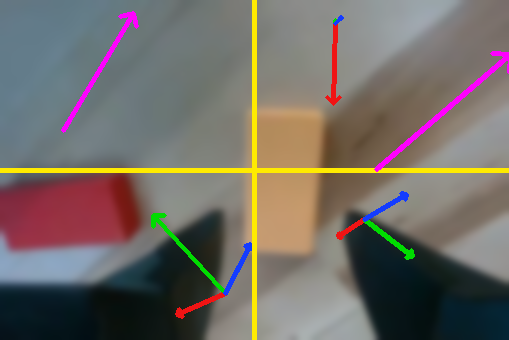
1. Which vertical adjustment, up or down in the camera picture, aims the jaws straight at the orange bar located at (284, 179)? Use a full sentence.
Judging by the wrist camera, the tool tip reaches alignment with the orange bar located at (284, 179) by moving up.
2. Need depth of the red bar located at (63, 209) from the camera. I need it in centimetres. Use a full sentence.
Along the camera's viewing axis, the red bar located at (63, 209) is 13.7 cm out.
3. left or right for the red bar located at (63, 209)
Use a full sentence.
In the photo, the red bar located at (63, 209) is found to the left of the gripper.
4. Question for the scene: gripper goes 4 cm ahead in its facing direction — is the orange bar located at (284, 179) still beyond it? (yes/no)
no
